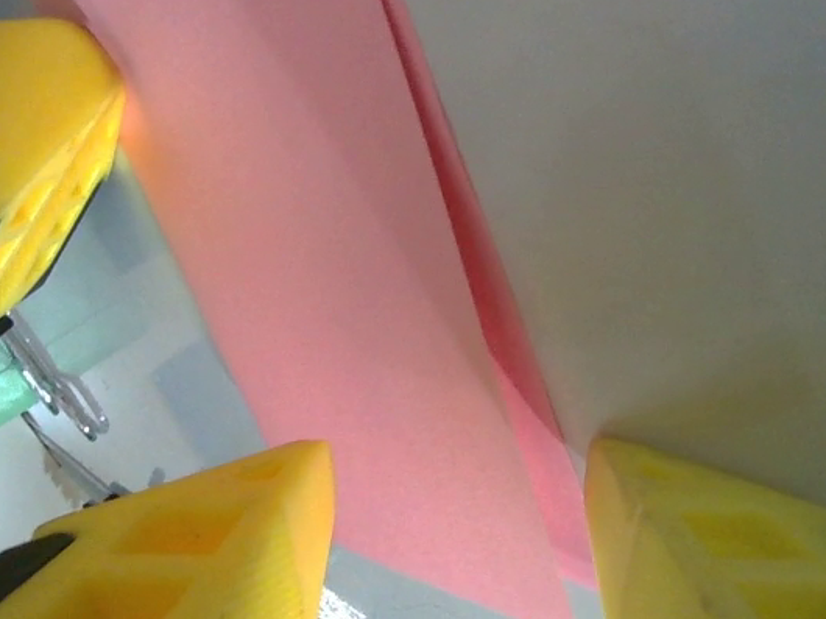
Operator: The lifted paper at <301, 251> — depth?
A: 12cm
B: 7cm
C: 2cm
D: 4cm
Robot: A
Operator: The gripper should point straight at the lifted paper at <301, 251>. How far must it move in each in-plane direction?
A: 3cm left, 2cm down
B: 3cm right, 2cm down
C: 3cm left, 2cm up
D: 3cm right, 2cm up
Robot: C
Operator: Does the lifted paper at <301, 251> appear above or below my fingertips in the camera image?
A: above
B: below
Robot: A
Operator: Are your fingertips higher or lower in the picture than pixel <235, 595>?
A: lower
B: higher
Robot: B
